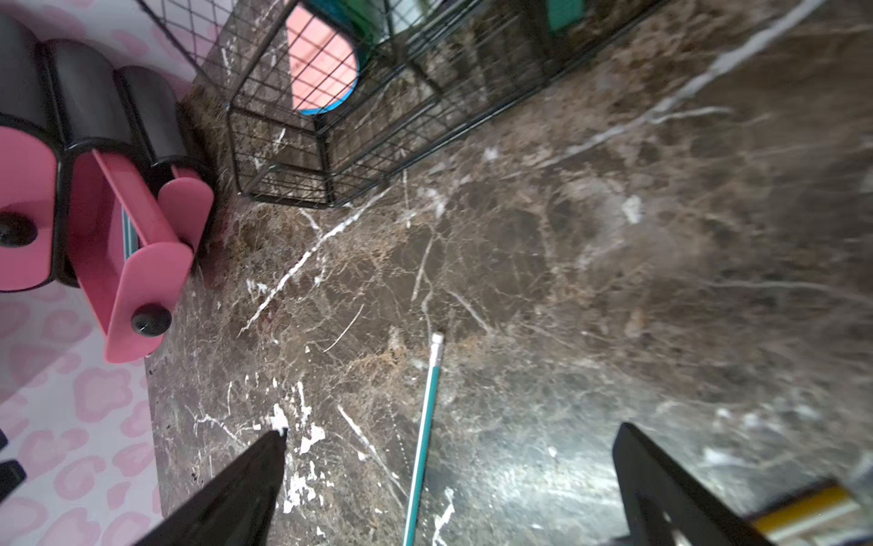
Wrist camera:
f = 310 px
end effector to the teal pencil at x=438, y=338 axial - 9.5 cm
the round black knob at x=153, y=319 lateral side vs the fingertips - left
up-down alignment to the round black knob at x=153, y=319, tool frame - down 8.4 cm
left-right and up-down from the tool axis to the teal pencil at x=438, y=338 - left 0.2 cm, down 3.3 cm
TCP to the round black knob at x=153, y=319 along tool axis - 18.7 cm
